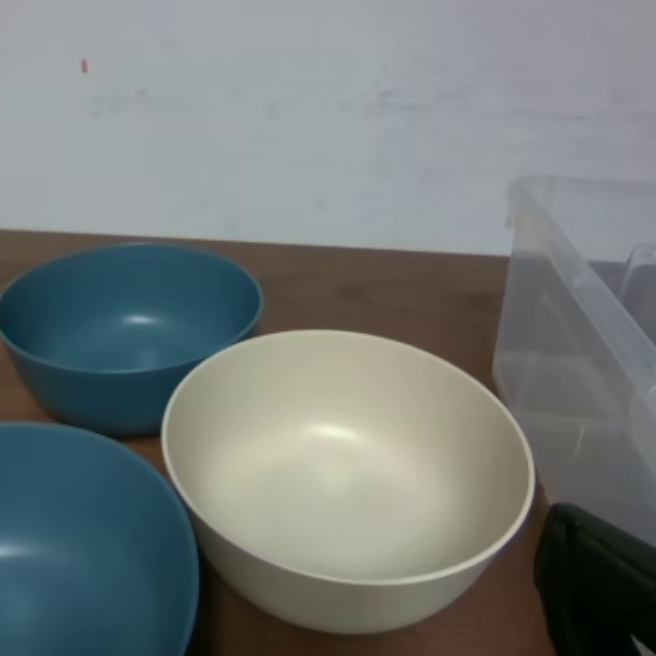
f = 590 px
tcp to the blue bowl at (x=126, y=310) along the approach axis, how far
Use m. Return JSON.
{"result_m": 0.343}
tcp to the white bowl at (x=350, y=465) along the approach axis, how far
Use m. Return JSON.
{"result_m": 0.201}
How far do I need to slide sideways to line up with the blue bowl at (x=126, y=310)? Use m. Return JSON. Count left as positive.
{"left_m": 0.090}
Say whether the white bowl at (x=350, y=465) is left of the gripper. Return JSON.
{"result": false}
